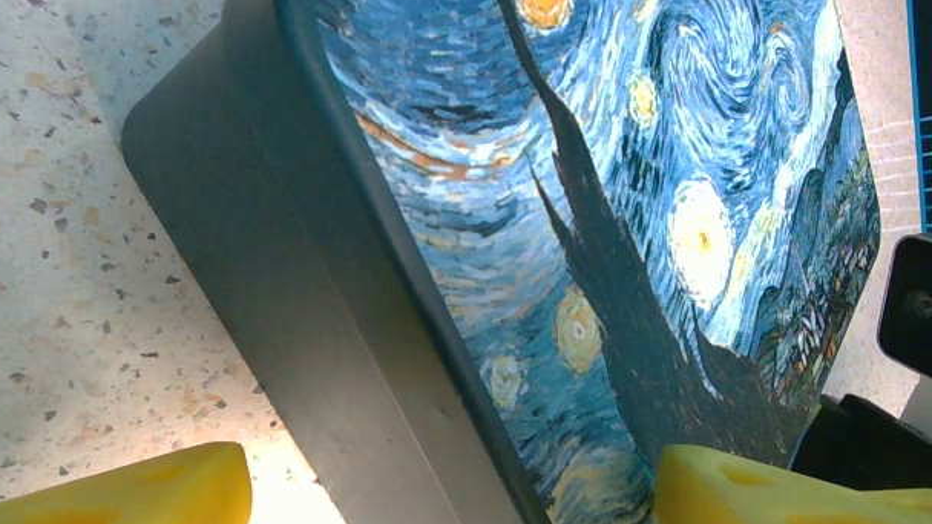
The tin at (641, 196) — depth? In inches, please. Format: JSON
Answer:
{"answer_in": 3.8}
Please say if the tin at (641, 196) is on the left or right of the tool. Format: JSON
Answer:
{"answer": "right"}
